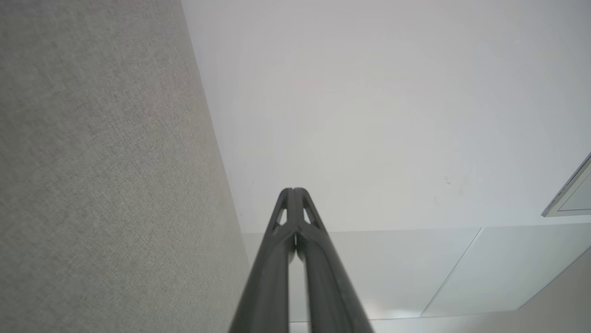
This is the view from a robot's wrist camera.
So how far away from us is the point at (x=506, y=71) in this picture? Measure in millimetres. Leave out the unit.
449
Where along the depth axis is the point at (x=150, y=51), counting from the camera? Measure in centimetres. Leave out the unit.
22.4
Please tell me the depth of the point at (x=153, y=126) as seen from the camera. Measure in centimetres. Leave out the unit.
22.2
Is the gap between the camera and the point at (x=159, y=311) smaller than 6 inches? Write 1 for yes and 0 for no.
0
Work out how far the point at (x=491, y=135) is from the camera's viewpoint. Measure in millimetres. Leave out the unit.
525
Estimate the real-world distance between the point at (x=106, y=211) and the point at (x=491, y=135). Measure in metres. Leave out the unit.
0.721
